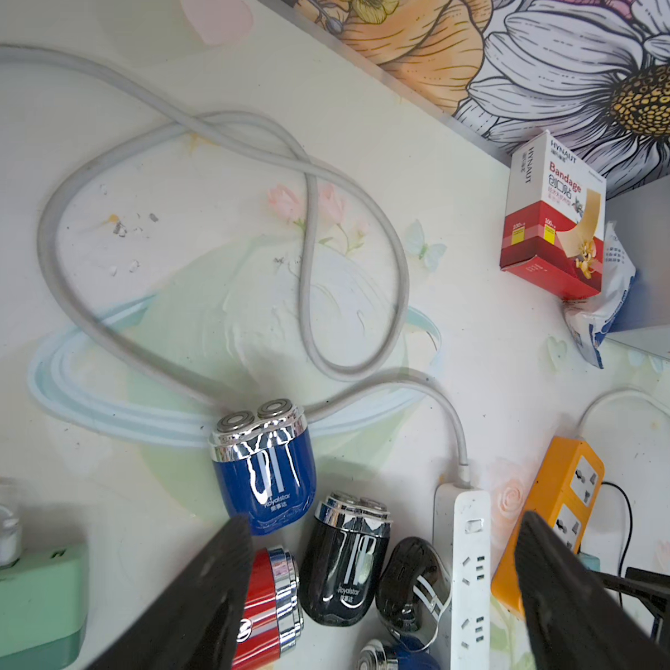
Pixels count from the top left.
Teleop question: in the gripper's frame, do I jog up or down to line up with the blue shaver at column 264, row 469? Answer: Down
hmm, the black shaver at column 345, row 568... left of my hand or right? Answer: Left
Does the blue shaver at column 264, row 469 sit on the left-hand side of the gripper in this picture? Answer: Yes
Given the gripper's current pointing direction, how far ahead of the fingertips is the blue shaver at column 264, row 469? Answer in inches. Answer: Roughly 3.8 in
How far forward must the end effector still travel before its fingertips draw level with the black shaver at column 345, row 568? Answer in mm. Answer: Roughly 86 mm
